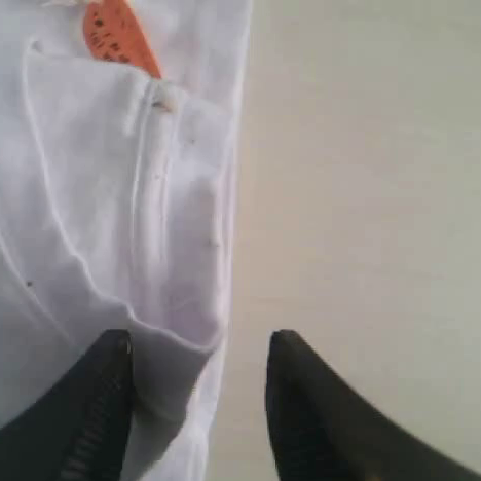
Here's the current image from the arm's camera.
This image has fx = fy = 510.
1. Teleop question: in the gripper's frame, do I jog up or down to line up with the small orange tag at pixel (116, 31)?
Up.
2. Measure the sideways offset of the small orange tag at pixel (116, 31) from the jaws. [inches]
1.0 inches left.
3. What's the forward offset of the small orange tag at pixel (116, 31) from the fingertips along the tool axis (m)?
0.078 meters.
